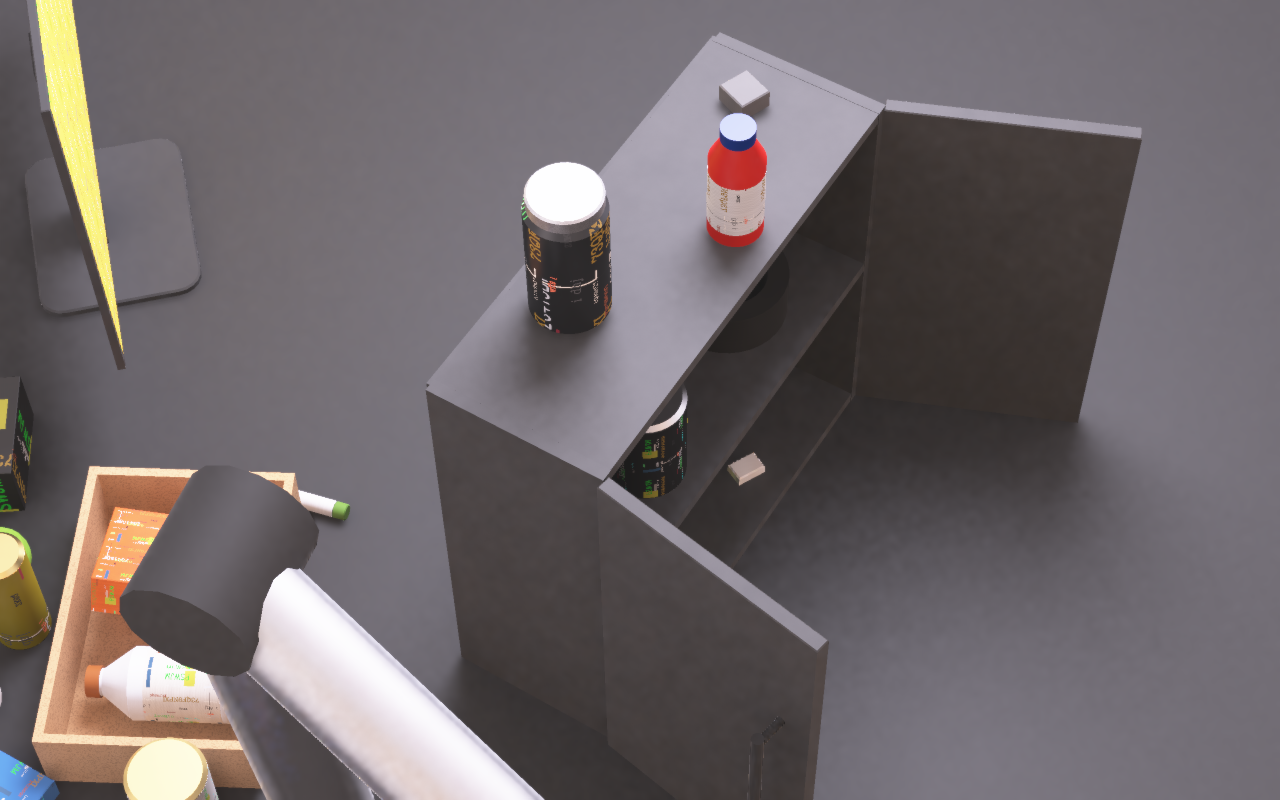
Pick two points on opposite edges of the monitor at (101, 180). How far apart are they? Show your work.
Physical span: about 17.1 cm
Edge pixels: (26, 190), (183, 171)
Apparent span = sqrt((183 - 26)^2 + (190 - 171)^2) = 158 px
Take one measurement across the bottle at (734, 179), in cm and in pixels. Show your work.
Physical span: about 4.8 cm
Edge pixels: (707, 179), (765, 180)
Apparent span = sqrt((765 - 707)^2 + (180 - 179)^2) = 58 px
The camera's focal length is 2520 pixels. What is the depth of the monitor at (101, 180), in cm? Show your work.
Depth = focal length * physical span / apparent span = 2520 * 17.1 / 158 = 272.7 cm
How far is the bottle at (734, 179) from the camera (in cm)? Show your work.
Depth = focal length * physical span / apparent span = 2520 * 4.8 / 58 = 208.6 cm
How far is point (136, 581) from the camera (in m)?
1.753
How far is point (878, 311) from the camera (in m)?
2.457
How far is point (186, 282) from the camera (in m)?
2.660
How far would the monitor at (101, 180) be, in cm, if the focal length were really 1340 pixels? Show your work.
Depth = focal length * physical span / apparent span = 1340 * 17.1 / 158 = 145.0 cm
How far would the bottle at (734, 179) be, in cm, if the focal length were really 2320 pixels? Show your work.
Depth = focal length * physical span / apparent span = 2320 * 4.8 / 58 = 192.0 cm
